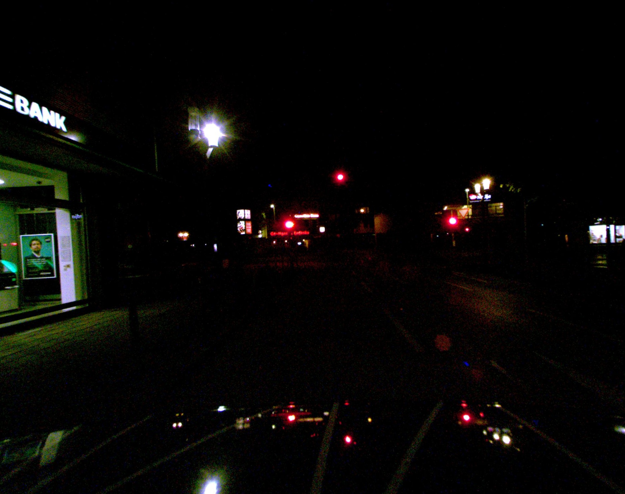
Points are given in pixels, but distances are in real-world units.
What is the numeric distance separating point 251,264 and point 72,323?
2071 centimetres

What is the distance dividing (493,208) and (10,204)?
47006mm

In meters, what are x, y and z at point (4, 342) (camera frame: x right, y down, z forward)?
(-5.60, 1.76, 6.29)

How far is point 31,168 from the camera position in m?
7.04

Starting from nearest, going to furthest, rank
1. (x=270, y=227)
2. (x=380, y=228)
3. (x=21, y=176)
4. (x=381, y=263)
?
(x=21, y=176)
(x=381, y=263)
(x=270, y=227)
(x=380, y=228)

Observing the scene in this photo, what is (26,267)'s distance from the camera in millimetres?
9253

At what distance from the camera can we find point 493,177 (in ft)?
134

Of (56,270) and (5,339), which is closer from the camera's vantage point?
(5,339)

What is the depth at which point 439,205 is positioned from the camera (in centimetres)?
4511

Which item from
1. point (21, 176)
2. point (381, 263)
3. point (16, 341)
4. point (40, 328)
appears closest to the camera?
point (16, 341)

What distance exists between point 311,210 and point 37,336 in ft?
172

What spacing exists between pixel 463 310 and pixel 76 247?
31.7 feet

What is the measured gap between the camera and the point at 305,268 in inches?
849

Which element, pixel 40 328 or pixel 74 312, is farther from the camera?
pixel 74 312

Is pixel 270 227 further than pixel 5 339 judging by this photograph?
Yes

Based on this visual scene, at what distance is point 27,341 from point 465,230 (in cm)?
4575

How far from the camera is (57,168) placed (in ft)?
23.7

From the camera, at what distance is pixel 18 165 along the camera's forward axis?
6777mm

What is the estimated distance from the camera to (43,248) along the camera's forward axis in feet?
30.2

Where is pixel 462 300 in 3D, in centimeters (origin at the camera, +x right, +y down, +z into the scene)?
(428, 147, 818)

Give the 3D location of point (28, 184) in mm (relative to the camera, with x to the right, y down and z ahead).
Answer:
(-6663, -1493, 8078)

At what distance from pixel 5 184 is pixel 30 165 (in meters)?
1.66

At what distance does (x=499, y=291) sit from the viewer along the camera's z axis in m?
9.31
